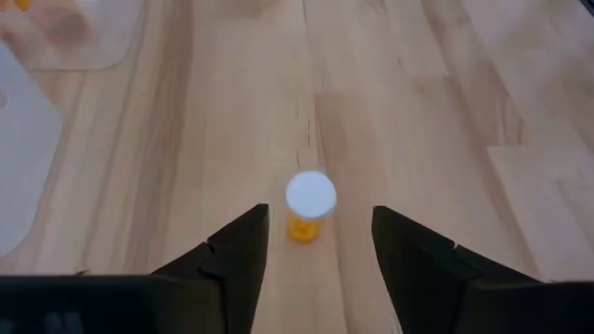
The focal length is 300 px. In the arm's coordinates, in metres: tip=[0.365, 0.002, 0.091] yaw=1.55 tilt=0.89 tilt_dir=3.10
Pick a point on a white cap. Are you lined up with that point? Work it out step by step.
White cap: pixel (310, 188)
Going straight down, the gripper lands at: (310, 280)
Offset right in the picture ≈ -0.003 m
Offset up in the picture ≈ 0.034 m
Picture right, in the arm's axes = (cos(yaw), sin(yaw)) = (cos(1.55), sin(1.55)) = (0.021, 1.000)
Picture up, in the arm's axes = (-sin(yaw), cos(yaw)) = (-1.000, 0.021)
Move = offset right × picture right + offset up × picture up = -0.003 × (0.021, 1.000) + 0.034 × (-1.000, 0.021) = (-0.034, -0.002) m
Goal = tip + move = (0.365, 0.002) + (-0.034, -0.002) = (0.331, 0.000) m
Length of the move = √((-0.034)² + (-0.002)²) = 0.034 m
Lined up (within 0.02 m)? 0.034 ≥ 0.02, so no
